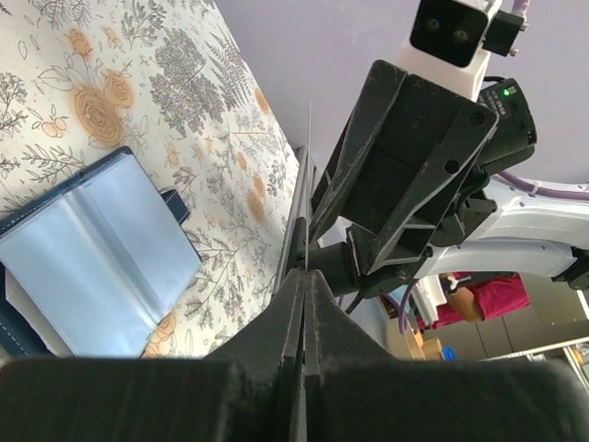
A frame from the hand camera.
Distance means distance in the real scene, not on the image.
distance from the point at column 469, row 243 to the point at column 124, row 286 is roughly 360 millimeters
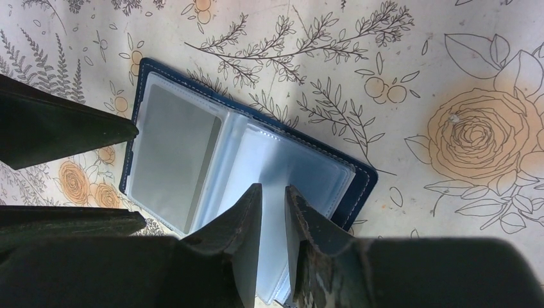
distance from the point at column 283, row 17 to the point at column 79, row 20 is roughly 155 millimeters
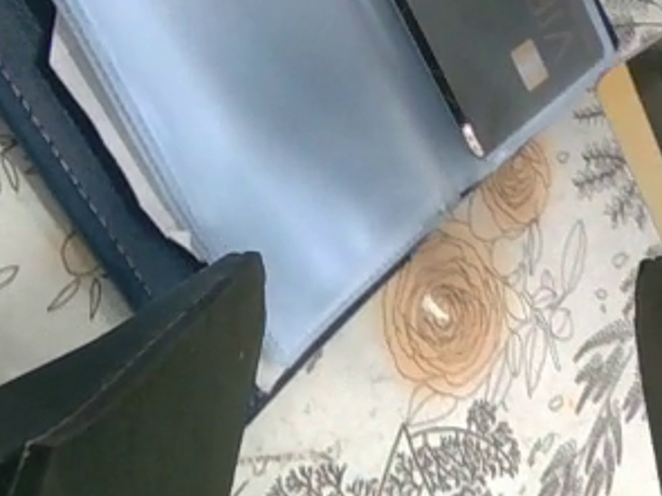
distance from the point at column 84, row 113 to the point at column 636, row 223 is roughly 171 millimeters
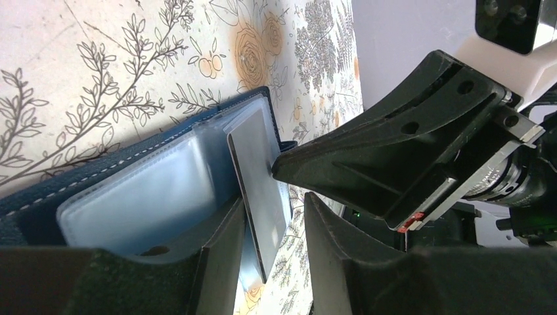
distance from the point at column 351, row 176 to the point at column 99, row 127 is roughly 136 millimeters
